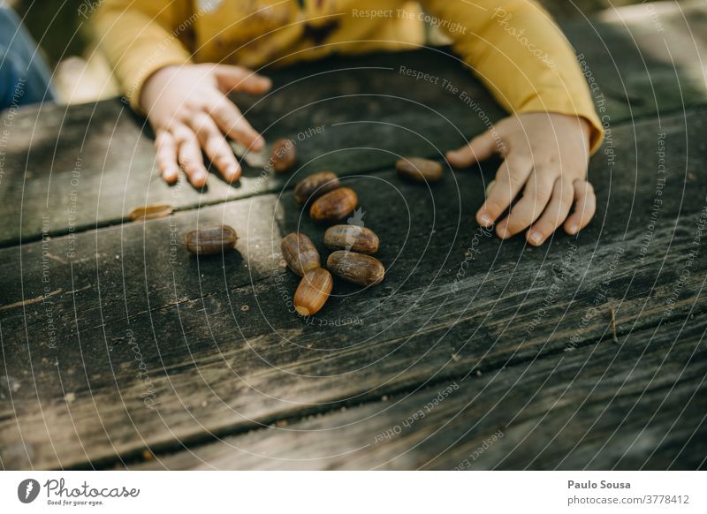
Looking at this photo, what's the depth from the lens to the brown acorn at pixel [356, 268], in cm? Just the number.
34.7
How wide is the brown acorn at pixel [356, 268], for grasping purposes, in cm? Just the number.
1.5
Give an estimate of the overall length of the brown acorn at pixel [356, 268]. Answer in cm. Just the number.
3.0
